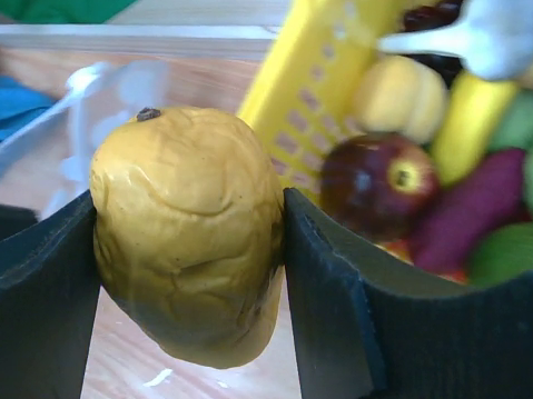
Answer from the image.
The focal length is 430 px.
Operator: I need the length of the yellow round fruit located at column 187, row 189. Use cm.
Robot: 7.8 cm
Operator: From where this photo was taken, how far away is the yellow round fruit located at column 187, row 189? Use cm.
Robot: 10.9 cm
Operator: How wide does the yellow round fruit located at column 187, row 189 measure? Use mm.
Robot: 53 mm
